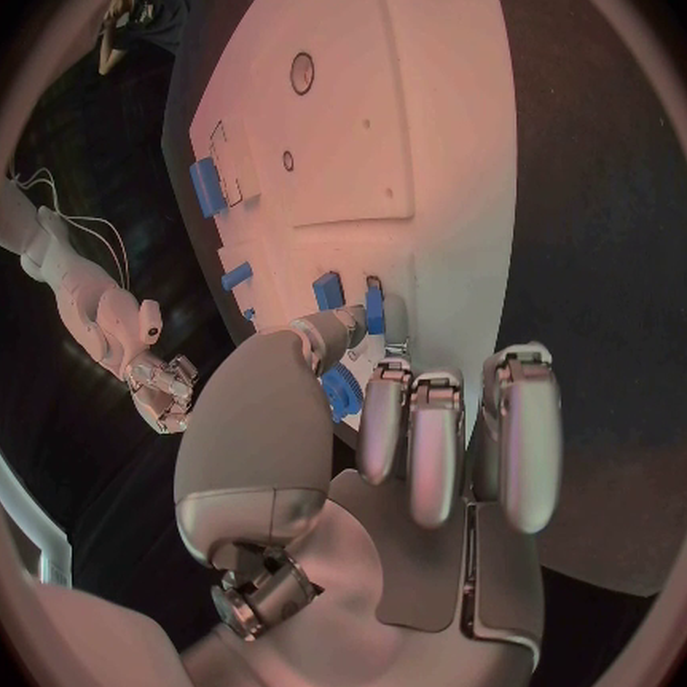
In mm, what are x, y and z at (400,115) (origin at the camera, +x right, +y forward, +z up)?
(25, 75, 83)

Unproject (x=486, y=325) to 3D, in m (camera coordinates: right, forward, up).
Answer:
(0.077, 0.100, 0.008)

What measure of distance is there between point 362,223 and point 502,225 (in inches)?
3.09

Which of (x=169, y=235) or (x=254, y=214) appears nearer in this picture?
(x=254, y=214)

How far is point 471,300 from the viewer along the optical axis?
3.96 inches

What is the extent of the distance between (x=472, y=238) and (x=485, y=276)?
16mm

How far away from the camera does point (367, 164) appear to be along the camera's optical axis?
9.6 cm

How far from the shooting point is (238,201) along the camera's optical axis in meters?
0.170

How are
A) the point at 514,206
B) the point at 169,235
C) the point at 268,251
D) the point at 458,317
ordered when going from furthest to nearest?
the point at 169,235
the point at 268,251
the point at 458,317
the point at 514,206

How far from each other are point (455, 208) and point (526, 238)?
0.113 feet

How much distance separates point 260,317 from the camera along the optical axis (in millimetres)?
296

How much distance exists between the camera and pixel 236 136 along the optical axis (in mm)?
145

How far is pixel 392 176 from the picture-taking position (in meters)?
0.091

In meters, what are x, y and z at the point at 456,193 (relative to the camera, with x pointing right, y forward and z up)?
(0.051, 0.081, 0.055)

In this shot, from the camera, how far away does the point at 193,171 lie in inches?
7.46

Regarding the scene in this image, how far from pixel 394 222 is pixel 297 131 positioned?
0.260 ft

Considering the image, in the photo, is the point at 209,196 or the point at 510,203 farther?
the point at 209,196

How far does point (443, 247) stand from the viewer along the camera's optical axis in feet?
0.321

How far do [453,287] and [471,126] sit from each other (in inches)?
2.53

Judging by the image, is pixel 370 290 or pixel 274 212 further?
pixel 274 212

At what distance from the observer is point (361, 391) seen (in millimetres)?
213

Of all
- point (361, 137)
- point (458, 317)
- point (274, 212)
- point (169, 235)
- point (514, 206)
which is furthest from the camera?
point (169, 235)

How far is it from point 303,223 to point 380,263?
65mm
